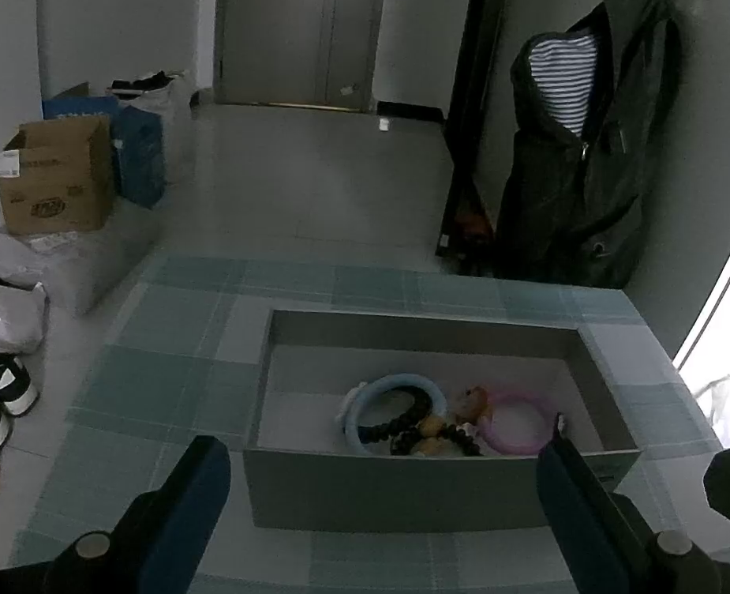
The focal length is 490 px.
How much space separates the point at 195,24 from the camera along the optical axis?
1940mm

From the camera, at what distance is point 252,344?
0.305 m

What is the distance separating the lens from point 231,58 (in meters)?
2.135

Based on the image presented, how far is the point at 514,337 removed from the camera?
25.8 centimetres

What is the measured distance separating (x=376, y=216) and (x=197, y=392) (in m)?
1.134

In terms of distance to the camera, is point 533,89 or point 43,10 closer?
point 533,89

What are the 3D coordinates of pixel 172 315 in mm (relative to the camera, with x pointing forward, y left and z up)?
(318, 133, -12)

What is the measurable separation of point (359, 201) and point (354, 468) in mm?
1307

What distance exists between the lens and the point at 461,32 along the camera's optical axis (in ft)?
6.612

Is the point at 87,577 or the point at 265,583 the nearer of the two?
the point at 87,577

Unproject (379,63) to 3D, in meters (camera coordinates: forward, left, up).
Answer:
(2.140, -0.060, 1.113)

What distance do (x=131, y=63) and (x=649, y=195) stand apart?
1.664 m

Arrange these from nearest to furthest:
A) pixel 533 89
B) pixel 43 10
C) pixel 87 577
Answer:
pixel 87 577 → pixel 533 89 → pixel 43 10

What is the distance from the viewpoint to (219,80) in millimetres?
2196

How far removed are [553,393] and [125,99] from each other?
1344 millimetres

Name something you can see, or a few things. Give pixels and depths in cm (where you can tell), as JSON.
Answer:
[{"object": "pink ring", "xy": [512, 425]}, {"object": "open box", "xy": [394, 500], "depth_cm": 19.0}, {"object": "black beaded bracelet", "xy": [390, 429]}]

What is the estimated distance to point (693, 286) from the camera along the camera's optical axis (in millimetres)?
441

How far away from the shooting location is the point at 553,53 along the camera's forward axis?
454 millimetres
